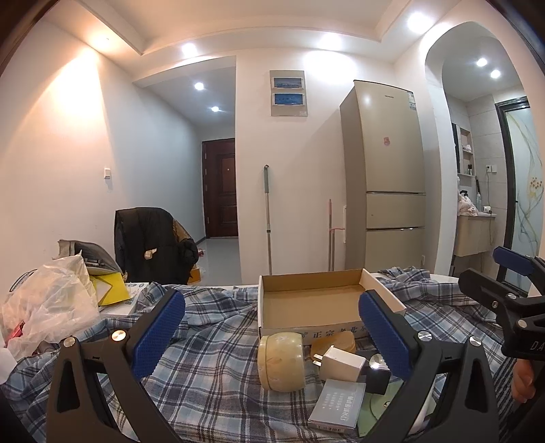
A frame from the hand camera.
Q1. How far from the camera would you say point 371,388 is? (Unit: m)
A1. approx. 0.17 meters

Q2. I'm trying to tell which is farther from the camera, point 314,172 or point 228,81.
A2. point 228,81

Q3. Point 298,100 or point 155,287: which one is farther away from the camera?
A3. point 298,100

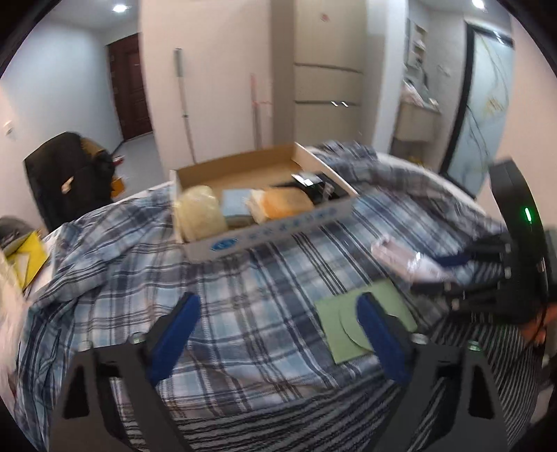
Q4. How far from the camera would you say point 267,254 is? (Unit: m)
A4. approx. 0.25 meters

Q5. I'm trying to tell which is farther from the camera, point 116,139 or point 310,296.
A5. point 116,139

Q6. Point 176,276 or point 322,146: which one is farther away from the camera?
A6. point 322,146

